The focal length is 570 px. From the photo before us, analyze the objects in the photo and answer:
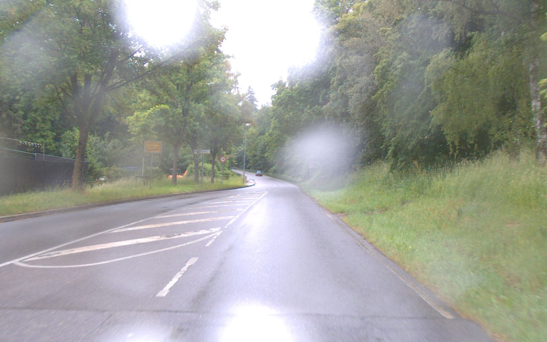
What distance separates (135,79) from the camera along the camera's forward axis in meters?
26.5

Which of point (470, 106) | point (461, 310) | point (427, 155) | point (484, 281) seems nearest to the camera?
point (461, 310)

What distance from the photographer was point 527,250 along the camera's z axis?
9.93 m

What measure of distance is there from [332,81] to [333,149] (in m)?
16.1

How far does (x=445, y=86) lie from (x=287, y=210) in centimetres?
734

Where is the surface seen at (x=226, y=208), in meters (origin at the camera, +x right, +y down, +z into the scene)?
(-1.84, 1.41, 22.28)

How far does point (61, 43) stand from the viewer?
23309 mm

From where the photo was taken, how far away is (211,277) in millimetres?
7975

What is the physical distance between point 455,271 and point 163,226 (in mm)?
8500

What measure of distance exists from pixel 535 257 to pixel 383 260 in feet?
8.22

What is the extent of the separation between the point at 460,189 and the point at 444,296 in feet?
39.3

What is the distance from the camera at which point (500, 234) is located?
38.3ft

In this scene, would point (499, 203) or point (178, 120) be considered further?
point (178, 120)

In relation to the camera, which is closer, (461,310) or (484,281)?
(461,310)

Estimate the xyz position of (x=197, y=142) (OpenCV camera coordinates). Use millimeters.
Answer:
(-7495, -2677, 56224)

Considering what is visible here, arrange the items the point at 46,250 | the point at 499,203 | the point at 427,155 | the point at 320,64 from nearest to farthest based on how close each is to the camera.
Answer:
1. the point at 46,250
2. the point at 499,203
3. the point at 427,155
4. the point at 320,64

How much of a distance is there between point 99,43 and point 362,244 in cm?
1468

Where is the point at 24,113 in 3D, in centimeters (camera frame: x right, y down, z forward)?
(-3292, -721, 7541)

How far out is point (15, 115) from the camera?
244 ft

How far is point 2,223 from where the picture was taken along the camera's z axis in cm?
1536

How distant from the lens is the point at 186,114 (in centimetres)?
4575

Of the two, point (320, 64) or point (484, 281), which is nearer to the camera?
point (484, 281)

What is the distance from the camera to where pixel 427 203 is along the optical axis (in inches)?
744
